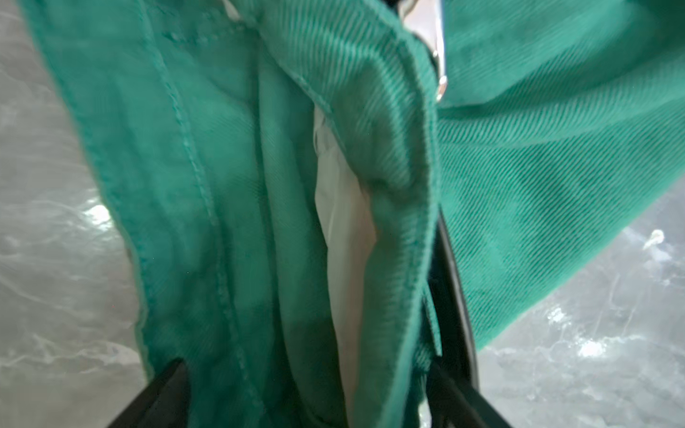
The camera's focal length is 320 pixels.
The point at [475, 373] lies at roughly 90 mm from the camera.
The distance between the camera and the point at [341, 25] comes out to 71 mm.
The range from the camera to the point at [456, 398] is 83 mm.
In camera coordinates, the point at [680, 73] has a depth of 104 mm.
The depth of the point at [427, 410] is 98 mm.
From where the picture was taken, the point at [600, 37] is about 109 mm away.
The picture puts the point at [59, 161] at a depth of 108 mm.
